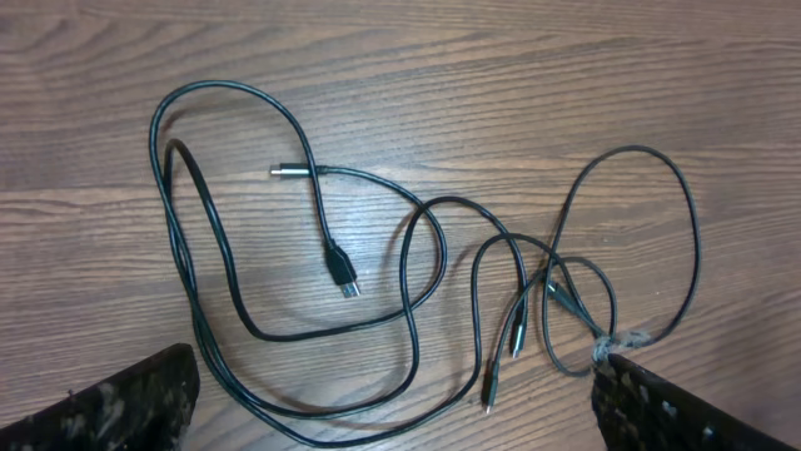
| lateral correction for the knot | 221mm right |
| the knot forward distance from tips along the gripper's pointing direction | 225mm |
